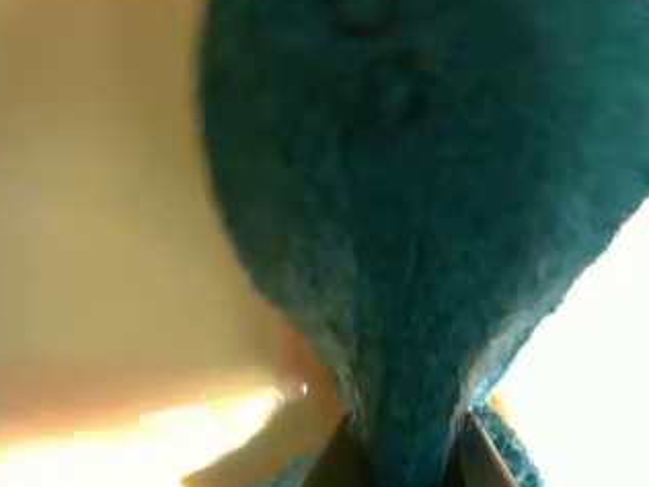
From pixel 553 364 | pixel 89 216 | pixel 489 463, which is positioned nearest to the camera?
pixel 489 463

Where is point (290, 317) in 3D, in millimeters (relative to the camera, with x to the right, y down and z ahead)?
(-5, 11, 102)

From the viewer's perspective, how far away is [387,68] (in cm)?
8.6

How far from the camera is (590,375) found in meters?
0.131

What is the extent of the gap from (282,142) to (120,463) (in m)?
0.057

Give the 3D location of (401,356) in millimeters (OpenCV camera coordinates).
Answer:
(10, 14, 85)

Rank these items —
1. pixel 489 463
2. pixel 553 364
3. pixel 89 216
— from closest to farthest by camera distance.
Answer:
1. pixel 489 463
2. pixel 89 216
3. pixel 553 364

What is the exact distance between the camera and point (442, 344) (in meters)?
0.085

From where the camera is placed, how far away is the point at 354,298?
88mm

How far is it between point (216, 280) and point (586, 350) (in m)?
0.074

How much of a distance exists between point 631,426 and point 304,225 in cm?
9.0

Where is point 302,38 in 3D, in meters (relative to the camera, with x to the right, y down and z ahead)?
(-0.003, -0.028, 0.090)

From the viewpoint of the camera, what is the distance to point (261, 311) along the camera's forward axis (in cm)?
10.6

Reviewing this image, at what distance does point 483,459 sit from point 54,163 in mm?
69

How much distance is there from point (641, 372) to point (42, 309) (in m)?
0.113

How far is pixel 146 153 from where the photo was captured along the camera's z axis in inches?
3.82

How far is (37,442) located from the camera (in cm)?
10.8

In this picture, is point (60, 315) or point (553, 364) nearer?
point (60, 315)

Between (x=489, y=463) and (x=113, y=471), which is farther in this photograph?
(x=113, y=471)

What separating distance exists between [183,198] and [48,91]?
23 millimetres

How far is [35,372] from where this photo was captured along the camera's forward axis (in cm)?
10.5

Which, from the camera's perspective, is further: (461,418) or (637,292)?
(637,292)

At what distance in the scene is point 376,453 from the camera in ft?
0.262
